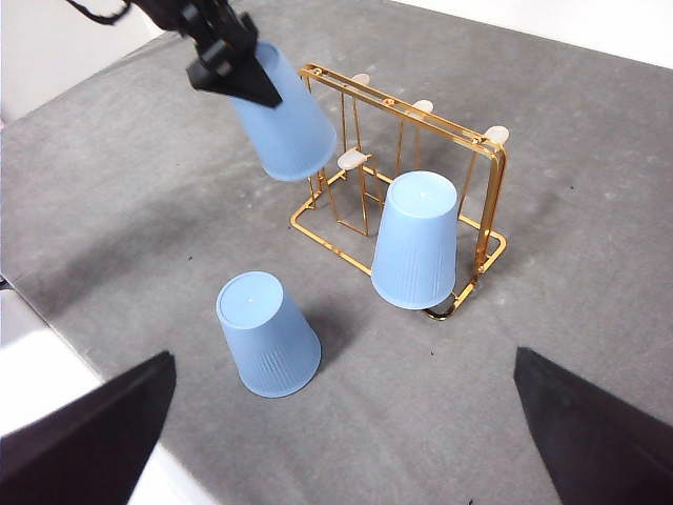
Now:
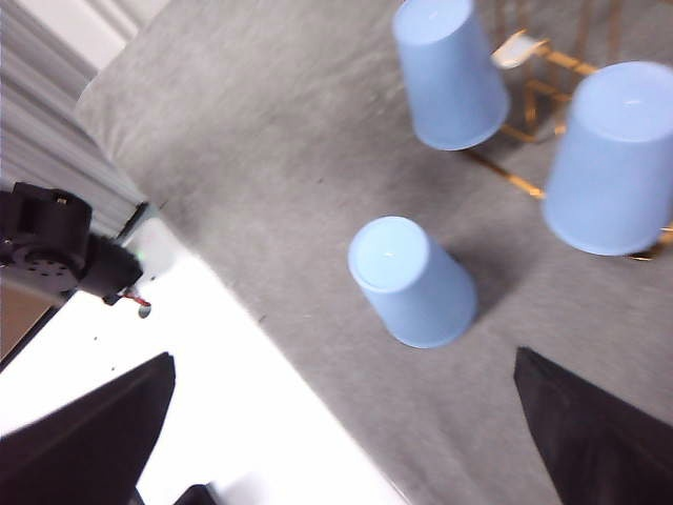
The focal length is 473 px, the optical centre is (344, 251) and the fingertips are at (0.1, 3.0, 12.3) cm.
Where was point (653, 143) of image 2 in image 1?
[439, 219]
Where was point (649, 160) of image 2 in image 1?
[437, 231]
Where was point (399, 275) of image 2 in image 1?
[258, 316]
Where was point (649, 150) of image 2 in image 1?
[437, 224]
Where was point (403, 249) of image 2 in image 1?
[262, 295]
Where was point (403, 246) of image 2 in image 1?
[263, 292]
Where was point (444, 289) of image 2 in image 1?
[296, 335]
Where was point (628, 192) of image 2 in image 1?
[423, 255]
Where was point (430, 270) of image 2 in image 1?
[285, 313]
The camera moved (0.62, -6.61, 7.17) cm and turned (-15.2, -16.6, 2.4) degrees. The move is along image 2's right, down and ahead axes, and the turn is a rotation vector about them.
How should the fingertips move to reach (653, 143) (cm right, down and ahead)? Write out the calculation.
In image 1: (439, 219)
Lens distortion: small
Corrected for the turn = (439, 219) rotated by (15.2, 16.6, -2.4) degrees = (602, 67)
Disparity in y = 67 - 143 = -76 px
Pixels from centre = 67 - 251 = -184 px
Depth = (focal length · move down - pixels from centre · move ahead) / disparity = (473 · (-6.61) - (-184) · 7.17) / (-76) = (-3126.53 - (-1319.28)) / (-76) = -1807.25 / (-76) = 23.8 cm
Right of the camera ≈ 15.4 cm
Down from the camera ≈ -5.4 cm
Offset = (right, down, depth) - fingertips = (15.4, -5.4, 23.8) - (0.1, 3.0, 12.3) = (15.3, -8.4, 11.5) cm
Would the fingertips close on that exact spot? no
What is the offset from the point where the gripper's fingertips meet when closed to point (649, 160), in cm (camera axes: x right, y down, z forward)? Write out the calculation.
In image 1: (437, 231)
Lens distortion: small
Corrected for the turn = (437, 231) rotated by (15.2, 16.6, -2.4) degrees = (599, 82)
Disparity in y = 82 - 160 = -78 px
Pixels from centre = 82 - 251 = -169 px
Depth = (focal length · move down - pixels from centre · move ahead) / disparity = (473 · (-6.61) - (-169) · 7.17) / (-78) = (-3126.53 - (-1211.73)) / (-78) = -1914.8 / (-78) = 24.5 cm
Right of the camera ≈ 15.6 cm
Down from the camera ≈ -4.7 cm
Offset = (right, down, depth) - fingertips = (15.6, -4.7, 24.5) - (0.1, 3.0, 12.3) = (15.5, -7.7, 12.2) cm
Would the fingertips close on that exact spot? no
